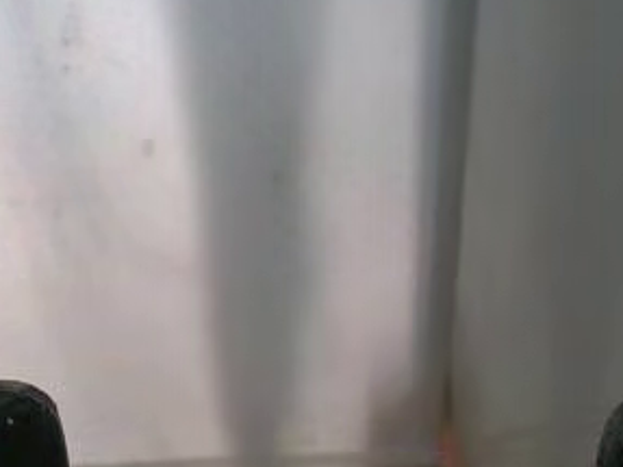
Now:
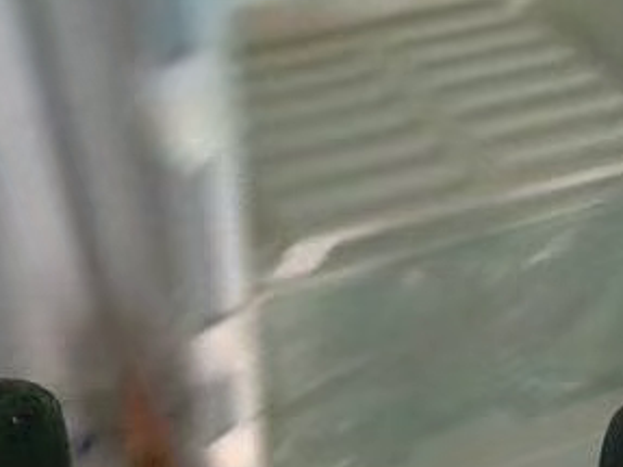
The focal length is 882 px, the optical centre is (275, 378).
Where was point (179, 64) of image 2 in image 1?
out of view
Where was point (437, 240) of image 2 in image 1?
out of view
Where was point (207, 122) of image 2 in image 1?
out of view
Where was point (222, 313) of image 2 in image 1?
out of view
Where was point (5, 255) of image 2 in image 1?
[333, 314]
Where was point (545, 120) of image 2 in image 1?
out of view
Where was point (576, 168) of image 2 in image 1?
out of view
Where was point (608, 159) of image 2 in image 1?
out of view
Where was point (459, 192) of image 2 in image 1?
out of view
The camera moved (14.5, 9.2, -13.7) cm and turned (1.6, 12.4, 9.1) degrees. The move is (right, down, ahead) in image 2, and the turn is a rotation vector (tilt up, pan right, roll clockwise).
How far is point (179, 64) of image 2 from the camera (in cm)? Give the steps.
Match in image 1: out of view, so can't triangulate
Depth by eye ≈ 29.3 cm
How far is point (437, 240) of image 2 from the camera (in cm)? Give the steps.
Match in image 1: out of view, so can't triangulate
Depth by eye ≈ 51.8 cm
